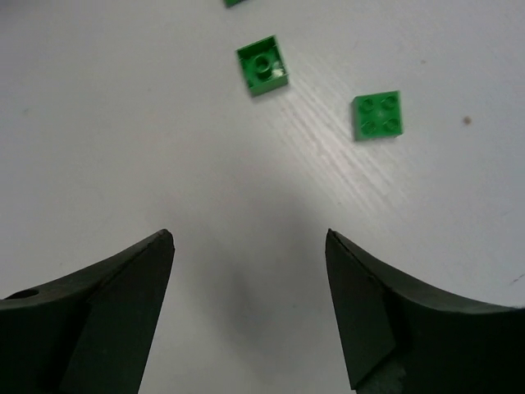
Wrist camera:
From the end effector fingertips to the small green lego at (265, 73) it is 146 millimeters.
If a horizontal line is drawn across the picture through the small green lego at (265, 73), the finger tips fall below it.
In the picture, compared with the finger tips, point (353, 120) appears higher.
